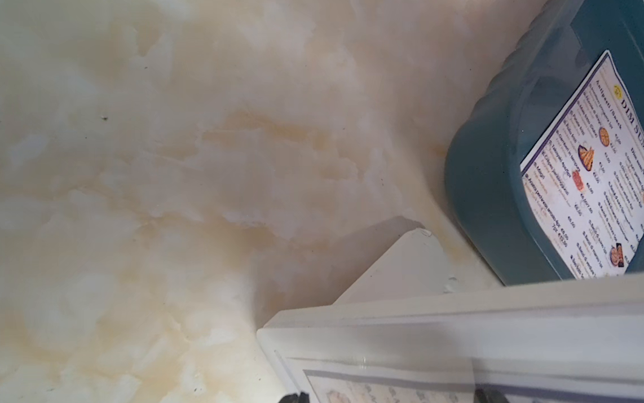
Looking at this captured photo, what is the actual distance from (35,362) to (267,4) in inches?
6.65

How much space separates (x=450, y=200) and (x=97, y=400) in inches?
7.11

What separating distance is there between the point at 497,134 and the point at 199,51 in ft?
0.46

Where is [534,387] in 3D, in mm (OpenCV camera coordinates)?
(46, 38, 75)

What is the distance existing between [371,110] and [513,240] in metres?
0.10

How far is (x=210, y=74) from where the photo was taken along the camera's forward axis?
185mm

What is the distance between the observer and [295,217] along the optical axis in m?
0.19

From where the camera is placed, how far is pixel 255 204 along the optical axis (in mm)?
186

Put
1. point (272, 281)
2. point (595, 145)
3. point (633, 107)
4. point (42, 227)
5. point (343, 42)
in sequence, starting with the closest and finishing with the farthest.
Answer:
point (42, 227), point (272, 281), point (343, 42), point (595, 145), point (633, 107)

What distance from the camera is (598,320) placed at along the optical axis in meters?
0.06

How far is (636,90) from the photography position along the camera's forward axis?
31.5 cm

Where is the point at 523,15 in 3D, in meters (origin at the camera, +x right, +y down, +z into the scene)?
(0.156, -0.135, 0.272)

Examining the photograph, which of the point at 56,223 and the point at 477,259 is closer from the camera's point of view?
the point at 56,223

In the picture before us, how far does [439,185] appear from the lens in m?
0.23

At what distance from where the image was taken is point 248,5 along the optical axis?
0.638 ft

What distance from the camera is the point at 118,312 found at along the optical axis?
0.538 feet

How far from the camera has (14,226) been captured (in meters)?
0.16

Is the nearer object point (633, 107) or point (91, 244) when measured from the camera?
point (91, 244)

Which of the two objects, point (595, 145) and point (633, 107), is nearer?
point (595, 145)

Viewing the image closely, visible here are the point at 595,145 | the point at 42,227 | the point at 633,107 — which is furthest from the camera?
the point at 633,107

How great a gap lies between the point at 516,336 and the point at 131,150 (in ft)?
0.52

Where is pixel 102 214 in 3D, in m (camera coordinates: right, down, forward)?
(-0.083, 0.005, 0.165)
